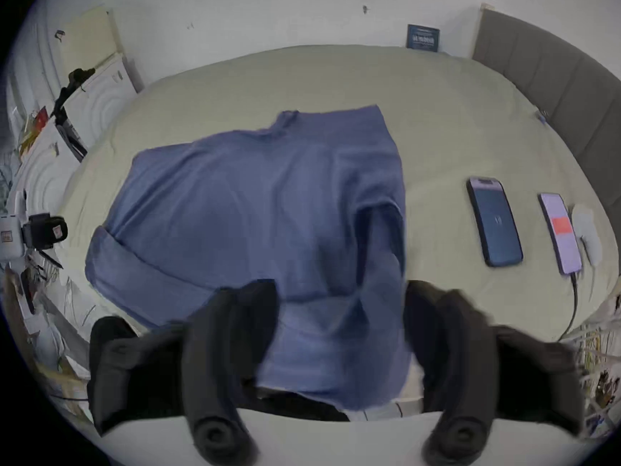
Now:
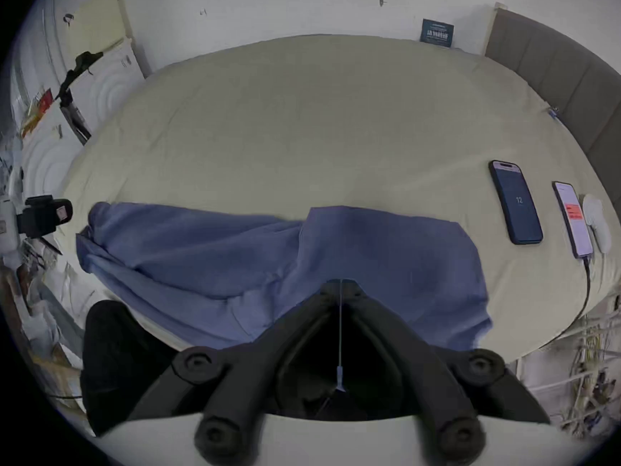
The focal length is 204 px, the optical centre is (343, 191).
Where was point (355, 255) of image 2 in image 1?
[320, 284]
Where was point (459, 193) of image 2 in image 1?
[431, 216]
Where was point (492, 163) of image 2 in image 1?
[470, 181]
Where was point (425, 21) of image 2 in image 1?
[410, 26]
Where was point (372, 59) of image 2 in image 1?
[353, 72]
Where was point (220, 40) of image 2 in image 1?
[207, 54]
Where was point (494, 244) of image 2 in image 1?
[467, 269]
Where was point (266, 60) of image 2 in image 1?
[249, 77]
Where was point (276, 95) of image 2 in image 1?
[255, 117]
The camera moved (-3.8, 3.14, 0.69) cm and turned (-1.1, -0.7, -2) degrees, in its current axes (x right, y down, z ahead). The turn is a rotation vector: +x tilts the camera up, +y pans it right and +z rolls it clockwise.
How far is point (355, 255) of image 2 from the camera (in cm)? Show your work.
Match in image 1: (320, 284)
Lens distortion: too large to triangulate
Depth ≈ 20.1 cm
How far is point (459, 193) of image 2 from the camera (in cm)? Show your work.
Match in image 1: (431, 216)
Lens distortion: too large to triangulate
Depth ≈ 25.8 cm
